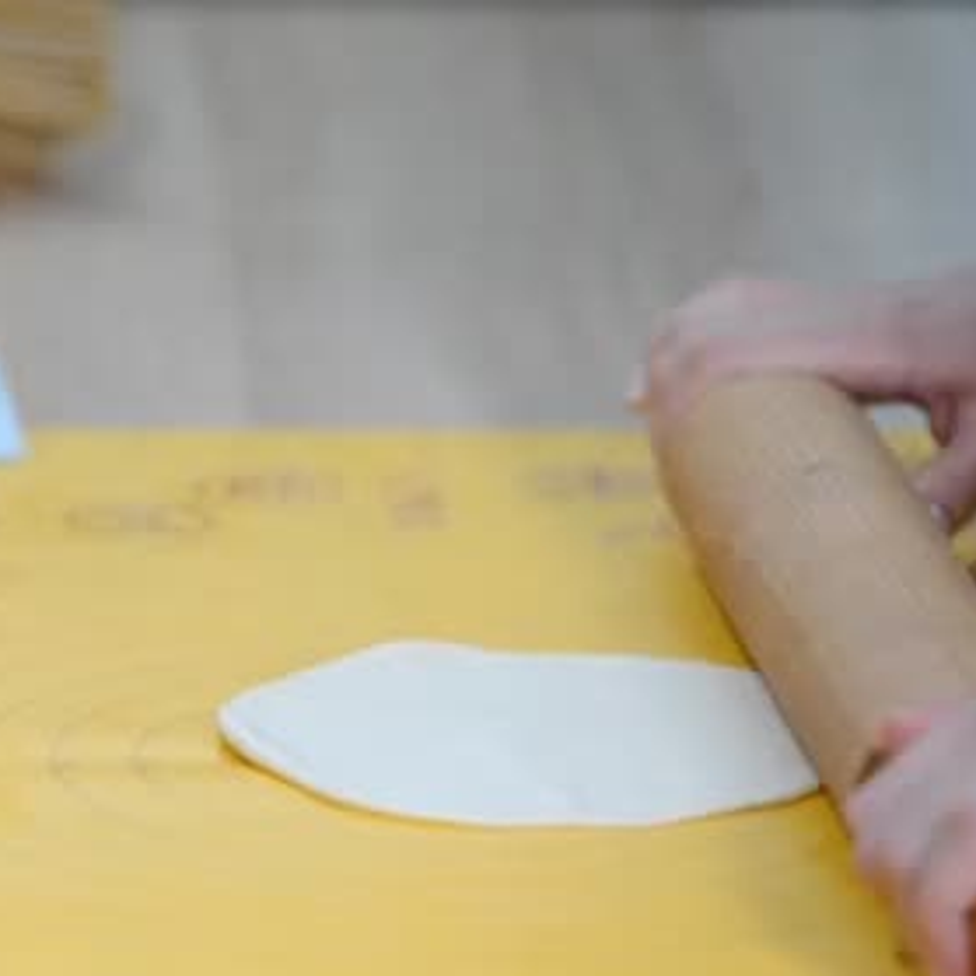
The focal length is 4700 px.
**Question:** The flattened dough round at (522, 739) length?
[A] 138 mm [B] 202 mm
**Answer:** [A] 138 mm

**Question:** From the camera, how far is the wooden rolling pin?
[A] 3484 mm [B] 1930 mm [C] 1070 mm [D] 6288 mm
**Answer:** [C] 1070 mm

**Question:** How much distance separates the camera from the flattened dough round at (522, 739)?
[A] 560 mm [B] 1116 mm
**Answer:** [B] 1116 mm

